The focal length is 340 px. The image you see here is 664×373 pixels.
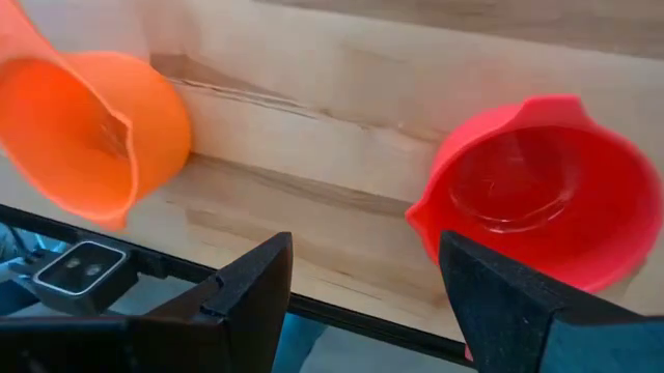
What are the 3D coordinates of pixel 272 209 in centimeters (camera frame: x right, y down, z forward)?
(-4.2, 1.4, 21.3)

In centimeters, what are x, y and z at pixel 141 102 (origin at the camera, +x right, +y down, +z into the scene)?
(-9.7, -4.2, 16.4)

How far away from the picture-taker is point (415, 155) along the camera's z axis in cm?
17.4

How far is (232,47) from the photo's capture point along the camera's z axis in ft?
0.567

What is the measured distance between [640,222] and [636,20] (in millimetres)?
80

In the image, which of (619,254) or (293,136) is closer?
(619,254)

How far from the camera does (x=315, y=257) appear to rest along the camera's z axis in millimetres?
221

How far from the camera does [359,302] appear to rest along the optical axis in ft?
0.754

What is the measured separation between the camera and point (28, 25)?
13.8 centimetres

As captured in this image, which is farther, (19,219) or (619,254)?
(19,219)

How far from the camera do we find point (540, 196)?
0.544 ft

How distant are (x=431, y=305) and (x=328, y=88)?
0.495 feet

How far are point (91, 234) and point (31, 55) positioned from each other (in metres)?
0.173

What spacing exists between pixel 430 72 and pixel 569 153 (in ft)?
0.241

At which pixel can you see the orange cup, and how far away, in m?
(94, 136), 0.203 m

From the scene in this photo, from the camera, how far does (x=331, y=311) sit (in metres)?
0.241

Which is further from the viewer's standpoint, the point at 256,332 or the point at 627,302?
the point at 627,302

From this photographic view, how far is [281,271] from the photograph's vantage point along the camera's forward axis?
0.087 m

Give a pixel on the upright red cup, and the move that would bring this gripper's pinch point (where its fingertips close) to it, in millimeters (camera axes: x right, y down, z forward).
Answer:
[540, 202], offset (90, -11, 58)
